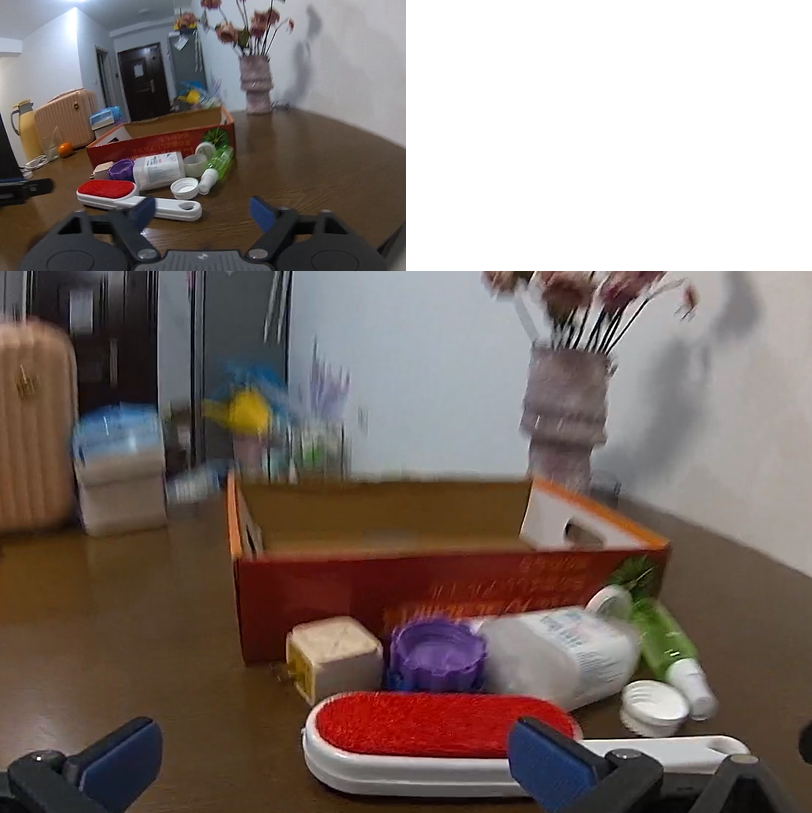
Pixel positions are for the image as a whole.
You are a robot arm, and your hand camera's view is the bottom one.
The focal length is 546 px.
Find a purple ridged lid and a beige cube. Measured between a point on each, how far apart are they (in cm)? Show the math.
Purple ridged lid: at (439, 650), depth ≈ 29.3 cm
Beige cube: at (332, 650), depth ≈ 29.4 cm
Offset across the image ≈ 5.8 cm
Depth offset = 29.4 - 29.3 = 0.1 cm
Distance = sqrt(offset across the image^2 + depth offset^2) = sqrt(5.8^2 + 0.1^2) = 5.8 cm
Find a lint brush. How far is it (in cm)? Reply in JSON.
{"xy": [434, 746], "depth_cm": 22.5}
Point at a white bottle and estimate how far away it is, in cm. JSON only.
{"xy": [558, 653], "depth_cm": 27.4}
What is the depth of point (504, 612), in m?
0.360
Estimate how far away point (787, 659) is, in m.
0.344
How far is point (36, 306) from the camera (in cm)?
371.0
